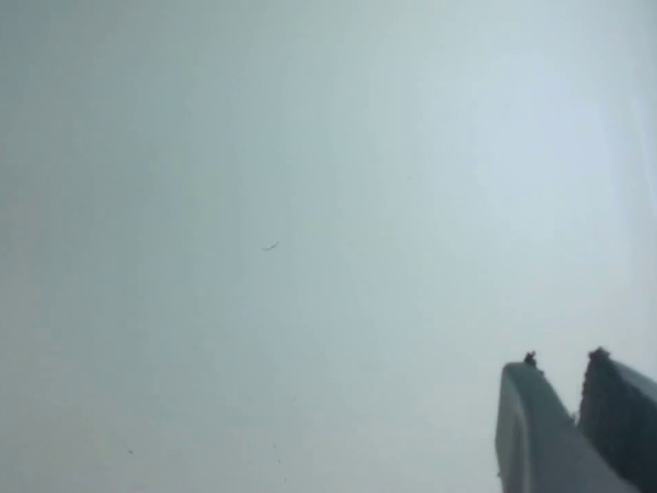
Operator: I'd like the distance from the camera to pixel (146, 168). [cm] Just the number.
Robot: 61.4
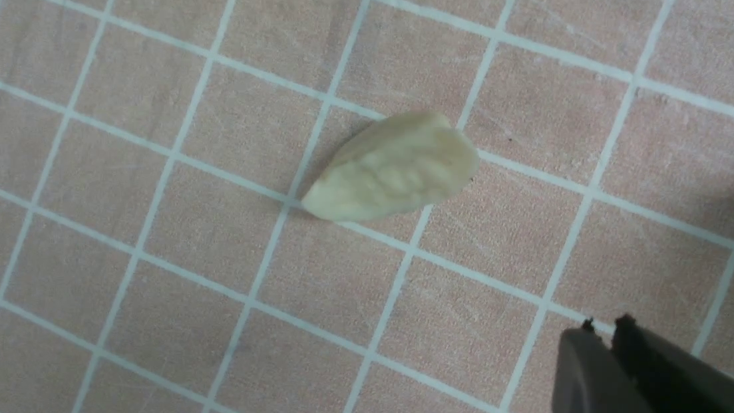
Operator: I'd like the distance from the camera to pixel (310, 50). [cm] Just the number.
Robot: 22.2
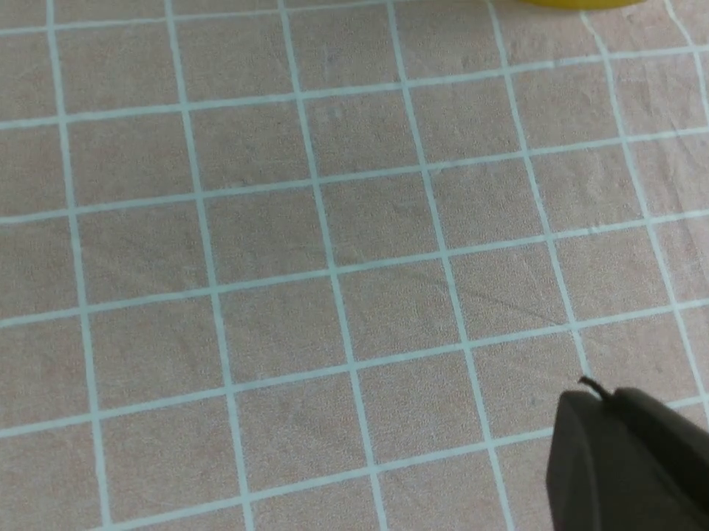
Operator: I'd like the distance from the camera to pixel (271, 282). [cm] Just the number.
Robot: 26.7
